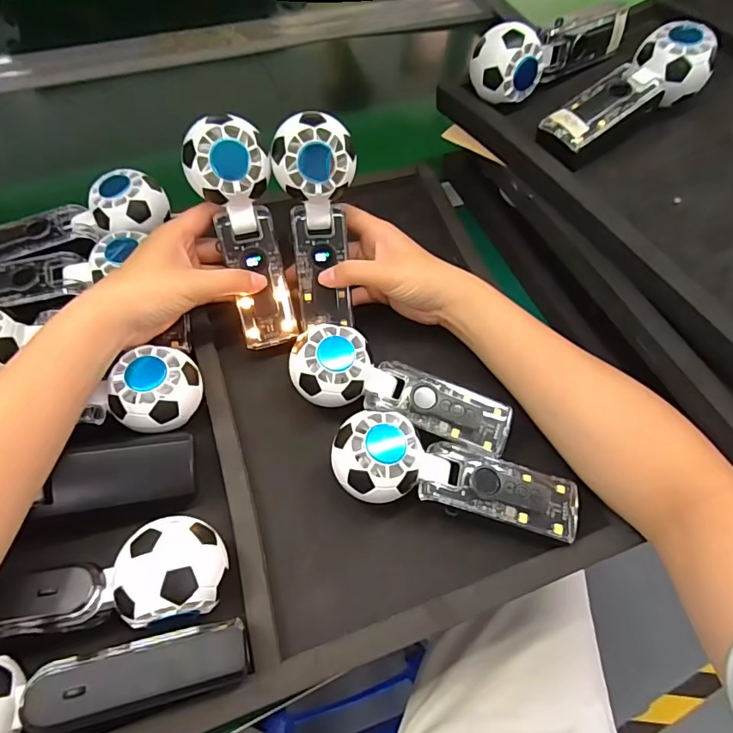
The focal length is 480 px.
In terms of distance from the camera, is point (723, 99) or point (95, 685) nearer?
point (95, 685)

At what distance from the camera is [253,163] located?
362 mm

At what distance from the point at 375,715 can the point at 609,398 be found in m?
0.801

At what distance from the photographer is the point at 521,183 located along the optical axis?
1.401 ft

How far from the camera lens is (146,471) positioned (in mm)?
330

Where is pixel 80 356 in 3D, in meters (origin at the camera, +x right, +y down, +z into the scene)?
(-0.176, -0.006, 0.298)

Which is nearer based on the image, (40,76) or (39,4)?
(40,76)

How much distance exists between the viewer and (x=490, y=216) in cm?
51.4

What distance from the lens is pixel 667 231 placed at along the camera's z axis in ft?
1.245

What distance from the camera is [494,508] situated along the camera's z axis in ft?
1.093

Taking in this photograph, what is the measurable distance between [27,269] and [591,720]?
0.655 m

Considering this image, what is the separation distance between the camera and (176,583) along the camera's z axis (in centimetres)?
27.3

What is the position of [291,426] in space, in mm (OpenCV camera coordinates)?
(-61, 49, 391)

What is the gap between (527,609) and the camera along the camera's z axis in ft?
1.664

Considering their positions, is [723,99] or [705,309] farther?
[723,99]

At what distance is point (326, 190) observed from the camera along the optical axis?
0.370 meters

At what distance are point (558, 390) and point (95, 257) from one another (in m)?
0.377

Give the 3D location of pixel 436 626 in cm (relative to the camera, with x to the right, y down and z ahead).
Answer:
(4.5, 16.6, 30.8)

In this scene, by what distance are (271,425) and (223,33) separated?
0.660 m

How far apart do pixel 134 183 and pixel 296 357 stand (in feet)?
0.725

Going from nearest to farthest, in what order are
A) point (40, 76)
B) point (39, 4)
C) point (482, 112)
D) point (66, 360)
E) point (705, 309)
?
point (66, 360)
point (705, 309)
point (482, 112)
point (40, 76)
point (39, 4)

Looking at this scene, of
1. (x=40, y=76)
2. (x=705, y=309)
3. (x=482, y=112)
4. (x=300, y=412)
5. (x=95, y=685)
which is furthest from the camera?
(x=40, y=76)

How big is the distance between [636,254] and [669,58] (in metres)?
0.199
